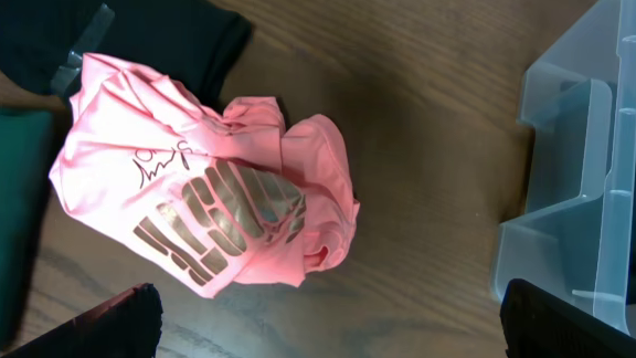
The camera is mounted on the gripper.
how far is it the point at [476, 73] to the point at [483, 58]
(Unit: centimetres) 2.0 centimetres.
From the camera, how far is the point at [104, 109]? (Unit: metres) 0.245 metres.
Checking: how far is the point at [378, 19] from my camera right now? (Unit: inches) 13.7 inches.
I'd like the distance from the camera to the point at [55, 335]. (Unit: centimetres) 6.8 centimetres.
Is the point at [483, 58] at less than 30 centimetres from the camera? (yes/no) No.
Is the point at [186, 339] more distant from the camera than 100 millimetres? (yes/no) Yes.
